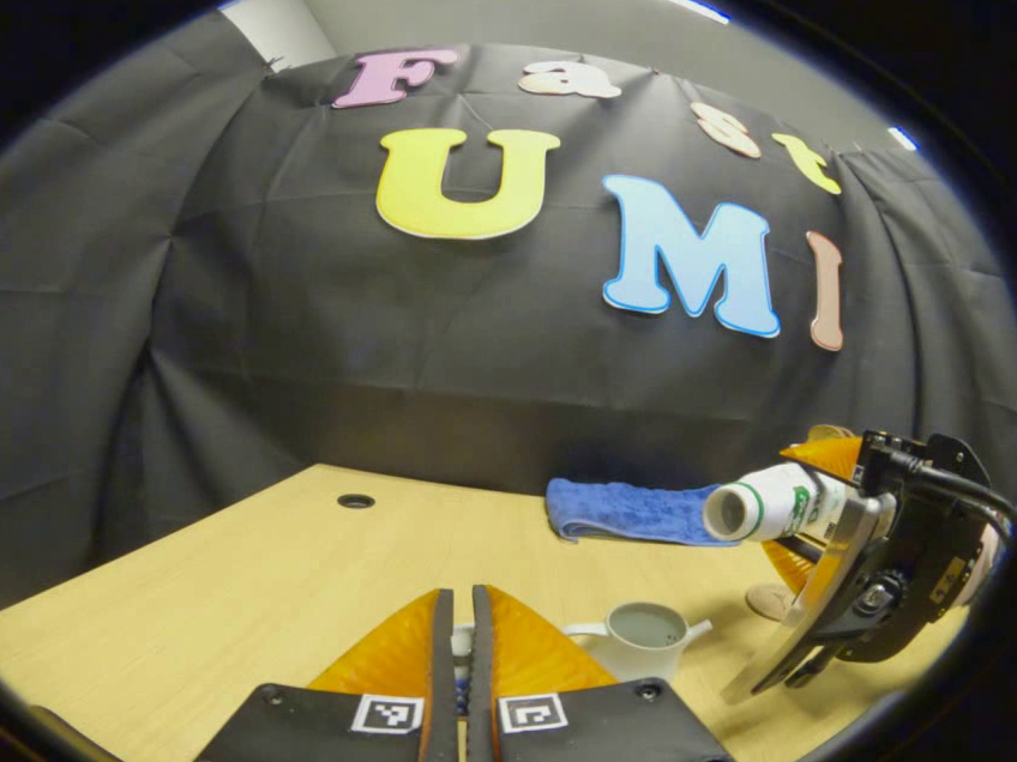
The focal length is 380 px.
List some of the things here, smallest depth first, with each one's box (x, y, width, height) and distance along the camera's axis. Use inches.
1. white mug: [562, 601, 149, 82]; 7.8 in
2. blue letter M: [603, 175, 177, 163]; 20.8 in
3. blue towel: [546, 478, 190, 68]; 21.1 in
4. yellow letter U: [377, 128, 183, 112]; 24.1 in

